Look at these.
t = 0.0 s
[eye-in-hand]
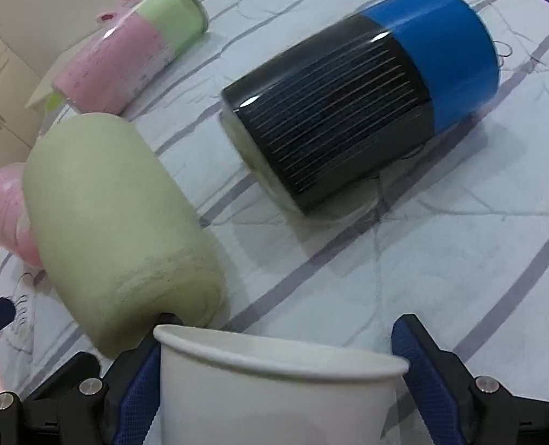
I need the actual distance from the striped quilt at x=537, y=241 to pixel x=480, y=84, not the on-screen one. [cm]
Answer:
6.8
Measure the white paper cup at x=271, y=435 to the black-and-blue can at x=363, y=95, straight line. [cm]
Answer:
10.5
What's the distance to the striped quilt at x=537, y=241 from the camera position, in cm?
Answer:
10.5
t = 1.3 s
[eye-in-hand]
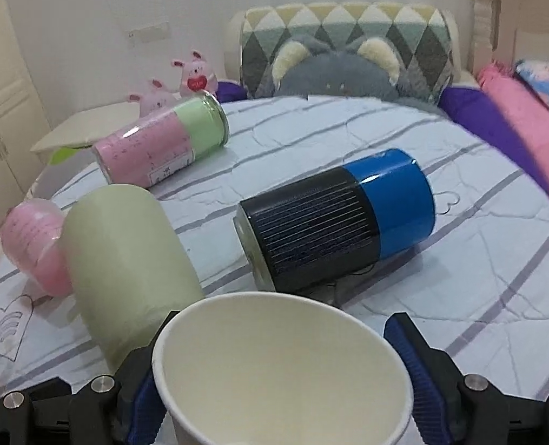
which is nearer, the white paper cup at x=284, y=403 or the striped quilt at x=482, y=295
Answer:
white paper cup
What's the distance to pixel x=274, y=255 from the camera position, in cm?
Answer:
16.8
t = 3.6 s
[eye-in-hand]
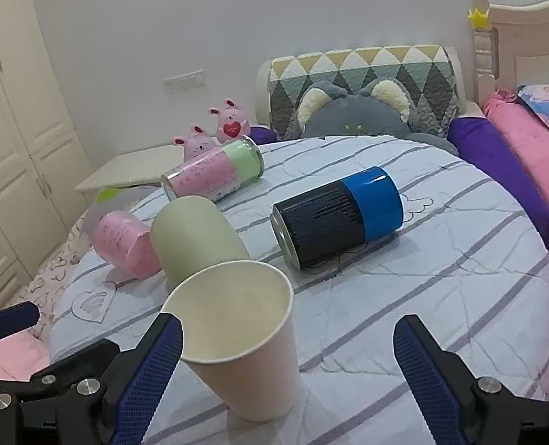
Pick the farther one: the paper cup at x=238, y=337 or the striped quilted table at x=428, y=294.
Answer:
striped quilted table
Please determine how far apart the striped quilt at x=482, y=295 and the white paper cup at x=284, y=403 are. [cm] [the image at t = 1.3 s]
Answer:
14.3
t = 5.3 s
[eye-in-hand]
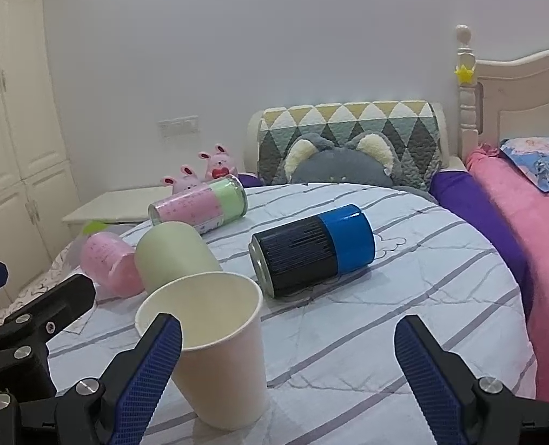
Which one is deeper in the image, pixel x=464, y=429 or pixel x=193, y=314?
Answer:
pixel x=193, y=314
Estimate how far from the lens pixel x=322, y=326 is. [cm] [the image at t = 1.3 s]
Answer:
10.7
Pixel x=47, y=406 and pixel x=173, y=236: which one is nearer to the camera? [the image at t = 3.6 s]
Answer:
pixel x=47, y=406
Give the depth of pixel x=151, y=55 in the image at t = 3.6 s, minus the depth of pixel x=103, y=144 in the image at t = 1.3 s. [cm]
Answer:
111.1
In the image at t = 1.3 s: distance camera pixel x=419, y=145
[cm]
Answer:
31.0
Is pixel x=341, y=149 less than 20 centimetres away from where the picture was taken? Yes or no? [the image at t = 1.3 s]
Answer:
No
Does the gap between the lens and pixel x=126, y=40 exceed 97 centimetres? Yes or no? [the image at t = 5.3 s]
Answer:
Yes
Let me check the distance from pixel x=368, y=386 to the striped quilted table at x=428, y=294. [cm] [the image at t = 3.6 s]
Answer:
9.3
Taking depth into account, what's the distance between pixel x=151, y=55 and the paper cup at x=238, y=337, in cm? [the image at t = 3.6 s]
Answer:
158.7
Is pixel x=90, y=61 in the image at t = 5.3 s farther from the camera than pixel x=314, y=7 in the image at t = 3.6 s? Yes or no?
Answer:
Yes
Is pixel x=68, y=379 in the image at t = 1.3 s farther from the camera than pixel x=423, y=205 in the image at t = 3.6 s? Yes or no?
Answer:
No
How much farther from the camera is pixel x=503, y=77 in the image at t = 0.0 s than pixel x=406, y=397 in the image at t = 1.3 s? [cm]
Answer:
6.6
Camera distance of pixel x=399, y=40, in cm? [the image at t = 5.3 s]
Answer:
106.3
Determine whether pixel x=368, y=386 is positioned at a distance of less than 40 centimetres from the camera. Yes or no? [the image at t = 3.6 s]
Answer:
Yes
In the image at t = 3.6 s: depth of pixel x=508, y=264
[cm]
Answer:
23.6
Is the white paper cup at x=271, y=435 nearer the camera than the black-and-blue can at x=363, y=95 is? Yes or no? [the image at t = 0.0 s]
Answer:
Yes
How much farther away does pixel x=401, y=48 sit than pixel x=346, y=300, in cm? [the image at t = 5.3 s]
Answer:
78.5
